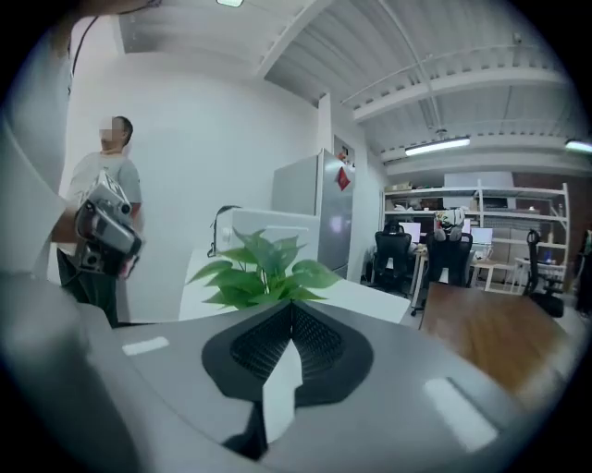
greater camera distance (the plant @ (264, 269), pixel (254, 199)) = pixel (254, 199)
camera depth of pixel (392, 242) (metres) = 1.7
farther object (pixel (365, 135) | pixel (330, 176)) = pixel (365, 135)
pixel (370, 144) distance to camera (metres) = 2.6
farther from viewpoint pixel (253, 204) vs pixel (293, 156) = pixel (293, 156)
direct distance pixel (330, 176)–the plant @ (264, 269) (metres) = 0.9
